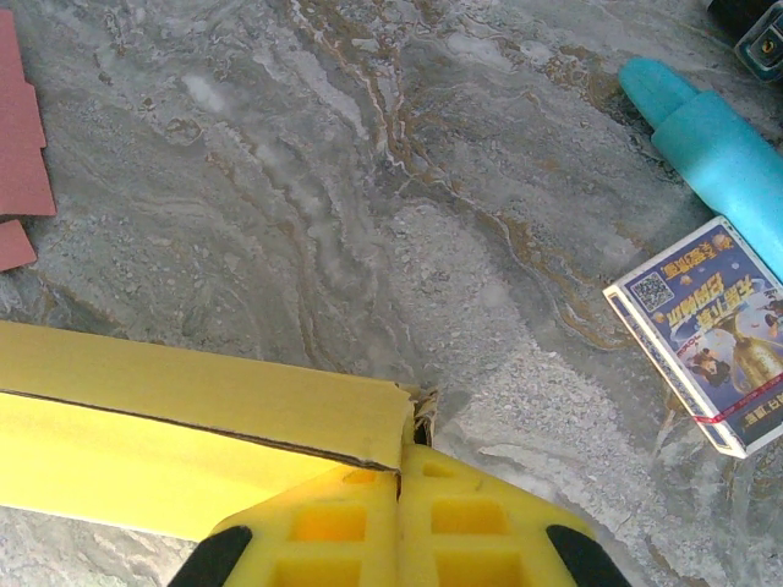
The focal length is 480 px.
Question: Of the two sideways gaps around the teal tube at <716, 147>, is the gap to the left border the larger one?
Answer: yes

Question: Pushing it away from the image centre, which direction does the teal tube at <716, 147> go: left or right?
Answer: right

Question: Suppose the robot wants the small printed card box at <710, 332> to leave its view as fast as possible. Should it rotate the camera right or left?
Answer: left

